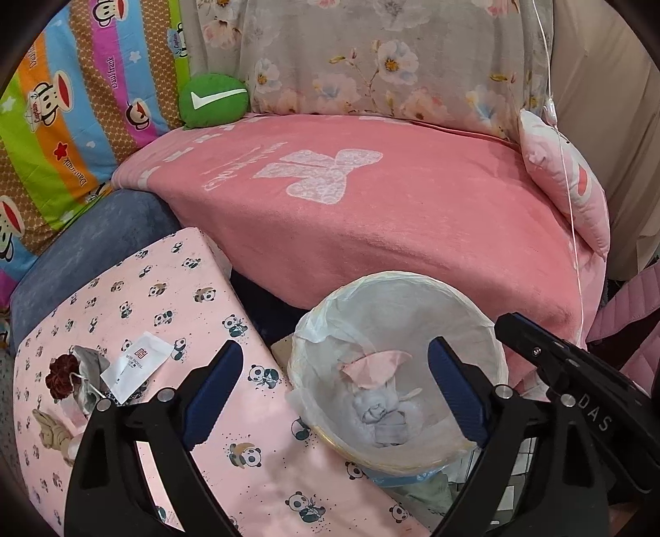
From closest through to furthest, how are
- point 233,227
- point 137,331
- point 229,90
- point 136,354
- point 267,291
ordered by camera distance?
point 136,354 < point 137,331 < point 233,227 < point 267,291 < point 229,90

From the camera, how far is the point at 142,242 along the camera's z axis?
1.971 ft

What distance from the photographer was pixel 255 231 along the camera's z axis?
465mm

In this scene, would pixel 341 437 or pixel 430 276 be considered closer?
pixel 341 437

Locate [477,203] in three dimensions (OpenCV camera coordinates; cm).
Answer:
(26.6, -12.5, 41.2)

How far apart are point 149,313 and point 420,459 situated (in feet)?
1.300

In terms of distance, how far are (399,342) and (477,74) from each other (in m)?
0.844

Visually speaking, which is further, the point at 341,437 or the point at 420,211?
the point at 420,211

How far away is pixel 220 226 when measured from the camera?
0.512 m

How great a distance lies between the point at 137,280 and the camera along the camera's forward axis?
0.350 meters

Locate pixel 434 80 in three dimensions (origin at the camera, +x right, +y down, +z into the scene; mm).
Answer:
(330, -633, 622)

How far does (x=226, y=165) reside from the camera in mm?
552

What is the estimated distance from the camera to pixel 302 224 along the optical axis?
40.5 centimetres

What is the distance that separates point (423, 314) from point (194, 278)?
0.356m

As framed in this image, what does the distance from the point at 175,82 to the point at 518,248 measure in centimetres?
140.0

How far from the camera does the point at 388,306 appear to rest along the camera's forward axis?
1.190 feet

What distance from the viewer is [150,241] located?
63.3 centimetres

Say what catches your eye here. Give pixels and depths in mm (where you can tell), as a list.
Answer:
- pink blanket [413,215]: 388 mm
- striped cartoon-monkey cloth [74,116]
- white tick [200,101]: 849 mm
- waste bin [487,331]: 267 mm
- crumpled pink paper [375,366]
- floral cloth [371,54]: 635 mm
